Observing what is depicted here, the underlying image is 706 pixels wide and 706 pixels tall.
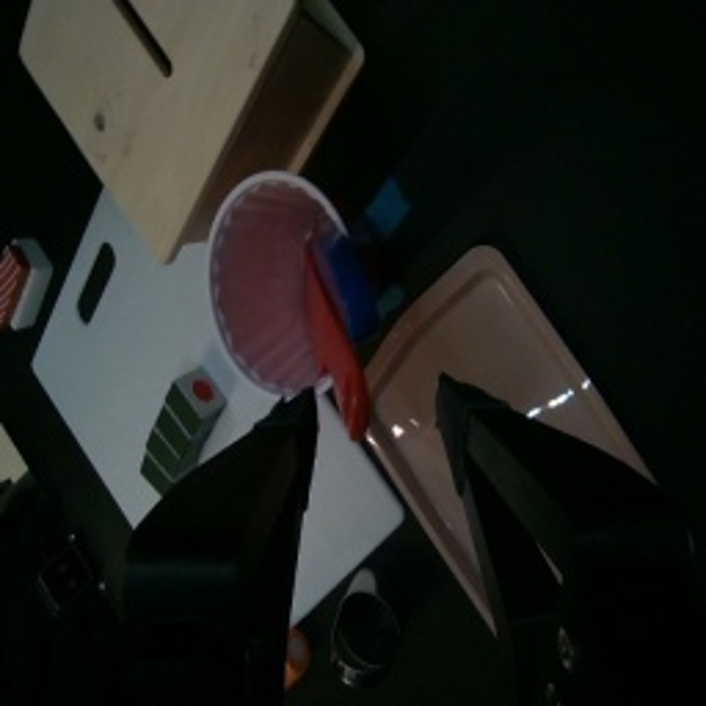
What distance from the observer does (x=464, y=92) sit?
292 mm

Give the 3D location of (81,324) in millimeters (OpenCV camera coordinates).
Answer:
(-280, -23, 436)

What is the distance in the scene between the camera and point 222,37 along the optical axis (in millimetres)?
232

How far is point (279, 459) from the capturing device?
0.10m

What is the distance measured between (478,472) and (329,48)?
0.24 metres

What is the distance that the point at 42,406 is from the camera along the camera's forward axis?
480mm

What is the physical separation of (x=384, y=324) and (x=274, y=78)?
0.491 ft

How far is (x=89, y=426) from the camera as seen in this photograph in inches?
17.94

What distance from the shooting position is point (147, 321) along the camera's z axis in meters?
0.41

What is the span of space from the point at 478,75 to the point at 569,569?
27.6cm

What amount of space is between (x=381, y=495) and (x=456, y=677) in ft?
0.43

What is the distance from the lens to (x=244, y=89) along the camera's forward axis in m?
0.23

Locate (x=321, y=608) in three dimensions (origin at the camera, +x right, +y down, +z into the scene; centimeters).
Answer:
(-3.1, 17.3, 39.1)

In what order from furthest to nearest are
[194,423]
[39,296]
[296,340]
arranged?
[39,296] → [194,423] → [296,340]

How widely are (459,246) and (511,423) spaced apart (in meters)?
0.22

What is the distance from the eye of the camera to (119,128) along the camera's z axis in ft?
0.86

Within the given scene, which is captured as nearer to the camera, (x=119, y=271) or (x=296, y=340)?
(x=296, y=340)

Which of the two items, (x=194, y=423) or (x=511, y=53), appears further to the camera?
(x=194, y=423)

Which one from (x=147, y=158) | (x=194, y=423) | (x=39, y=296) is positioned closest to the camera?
(x=147, y=158)

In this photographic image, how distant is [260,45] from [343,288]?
0.12 meters

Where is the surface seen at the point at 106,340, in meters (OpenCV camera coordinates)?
(-0.249, -0.010, 0.427)

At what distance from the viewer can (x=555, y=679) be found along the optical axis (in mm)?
81

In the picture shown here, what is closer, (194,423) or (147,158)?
(147,158)
